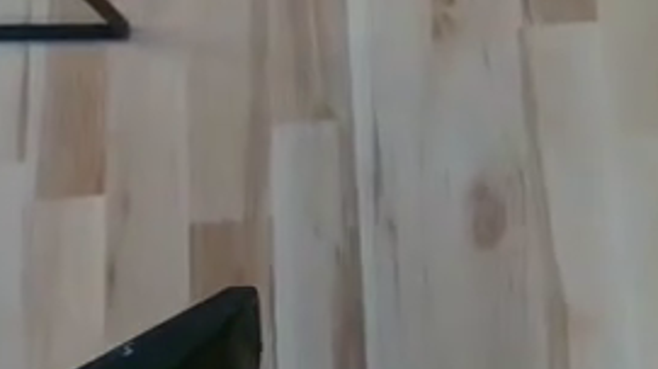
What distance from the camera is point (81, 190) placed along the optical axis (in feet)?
1.408

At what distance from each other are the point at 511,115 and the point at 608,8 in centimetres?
7.9

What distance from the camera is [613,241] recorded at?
37.7 centimetres

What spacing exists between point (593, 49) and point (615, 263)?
113 mm

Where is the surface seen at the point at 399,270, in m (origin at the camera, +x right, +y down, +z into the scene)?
(0.036, 0.043, 0.392)

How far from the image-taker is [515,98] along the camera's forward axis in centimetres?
40.2

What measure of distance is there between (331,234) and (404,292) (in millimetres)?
48

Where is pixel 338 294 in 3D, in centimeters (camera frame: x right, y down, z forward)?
(0.6, 5.5, 39.4)

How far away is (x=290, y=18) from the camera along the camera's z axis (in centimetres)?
43.2

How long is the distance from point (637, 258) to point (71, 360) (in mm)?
287

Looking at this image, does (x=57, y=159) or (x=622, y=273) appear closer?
(x=622, y=273)

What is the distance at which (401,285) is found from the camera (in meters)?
0.390

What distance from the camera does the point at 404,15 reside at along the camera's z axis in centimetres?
42.2

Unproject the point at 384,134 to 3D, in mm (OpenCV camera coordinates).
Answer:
(30, -26, 409)

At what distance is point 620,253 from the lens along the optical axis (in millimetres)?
375

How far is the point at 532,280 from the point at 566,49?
12.3 cm

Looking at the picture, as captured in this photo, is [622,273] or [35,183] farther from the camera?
[35,183]

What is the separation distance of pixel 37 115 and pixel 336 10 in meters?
0.170

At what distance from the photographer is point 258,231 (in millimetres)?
408

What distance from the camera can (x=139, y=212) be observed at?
1.381ft
